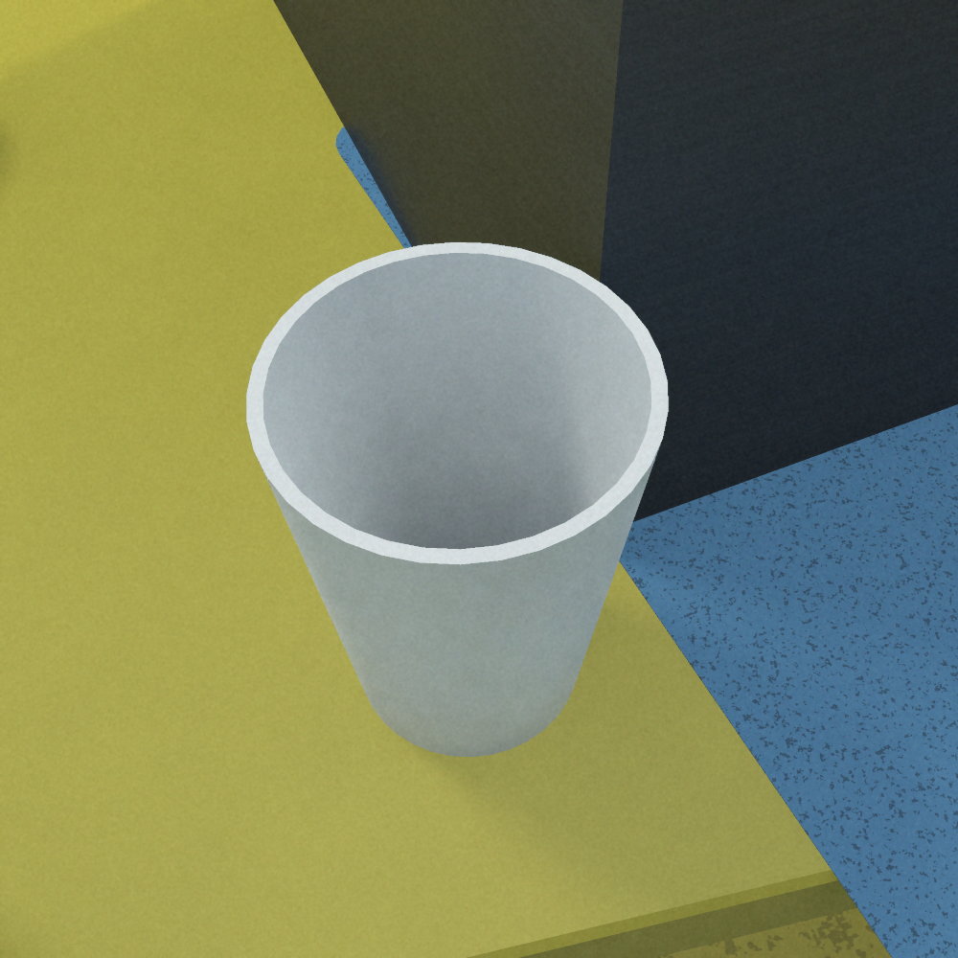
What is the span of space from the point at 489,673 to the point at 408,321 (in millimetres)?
74

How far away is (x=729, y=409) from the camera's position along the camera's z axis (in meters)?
0.31

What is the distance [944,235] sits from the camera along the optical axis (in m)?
0.29

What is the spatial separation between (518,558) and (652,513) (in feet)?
0.43

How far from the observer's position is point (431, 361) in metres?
0.27

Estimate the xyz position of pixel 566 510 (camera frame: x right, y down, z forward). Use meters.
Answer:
(0.020, 0.007, 0.290)

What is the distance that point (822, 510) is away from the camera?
336 millimetres

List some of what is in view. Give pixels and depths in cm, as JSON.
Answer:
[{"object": "cup", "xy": [460, 456], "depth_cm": 29.5}]

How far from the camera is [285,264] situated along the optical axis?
1.294 ft

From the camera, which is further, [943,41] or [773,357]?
[773,357]

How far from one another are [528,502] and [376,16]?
0.15 metres

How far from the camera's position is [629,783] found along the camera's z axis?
292mm

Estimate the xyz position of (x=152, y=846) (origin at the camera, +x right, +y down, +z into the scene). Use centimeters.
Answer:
(-7.3, 8.2, 28.5)

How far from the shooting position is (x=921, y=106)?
0.836 feet

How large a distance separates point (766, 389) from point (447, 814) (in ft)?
0.41

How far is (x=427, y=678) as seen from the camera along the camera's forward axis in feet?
0.84

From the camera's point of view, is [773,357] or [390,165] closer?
[773,357]

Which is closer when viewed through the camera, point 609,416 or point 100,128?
point 609,416
